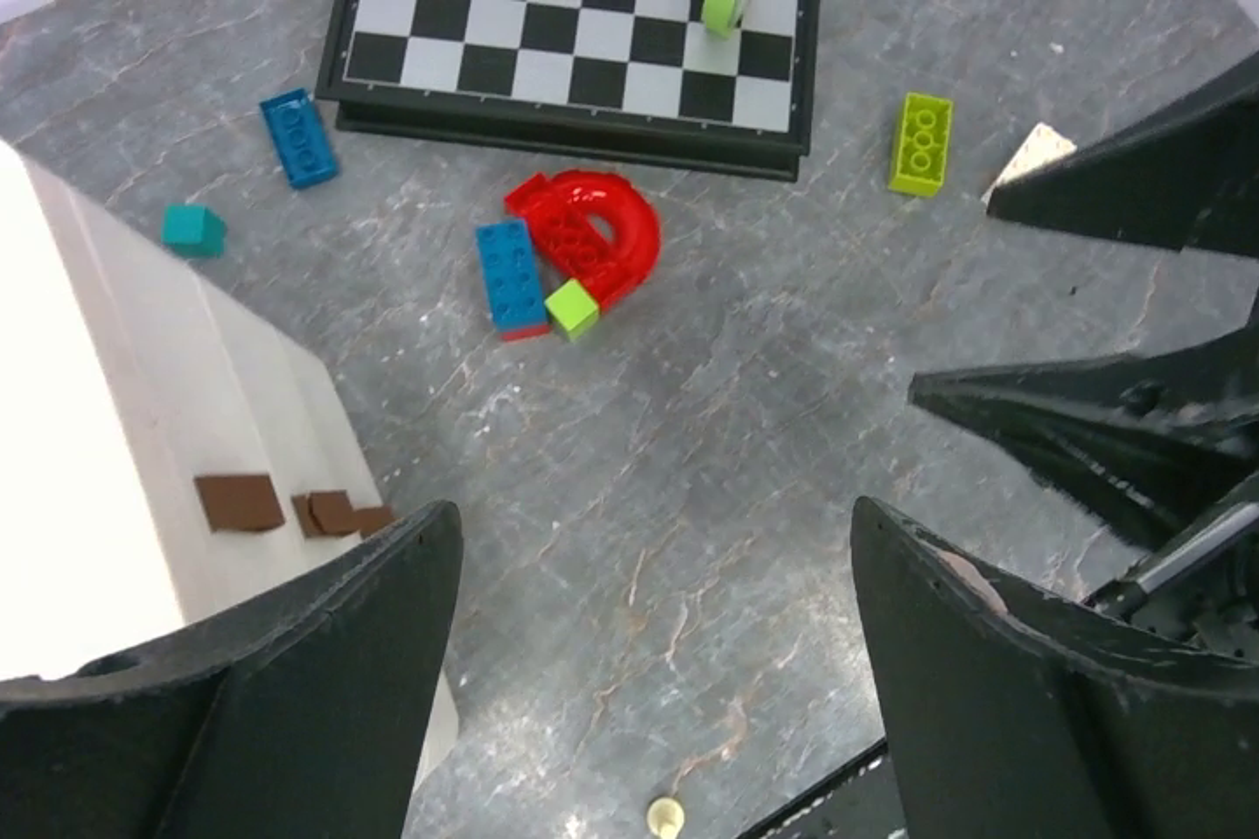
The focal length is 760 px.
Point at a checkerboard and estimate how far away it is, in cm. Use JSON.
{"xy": [621, 56], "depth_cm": 48.7}
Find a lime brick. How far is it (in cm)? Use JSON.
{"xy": [570, 305], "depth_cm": 46.7}
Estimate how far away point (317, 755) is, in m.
0.09
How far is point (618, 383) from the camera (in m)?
0.48
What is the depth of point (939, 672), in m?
0.10
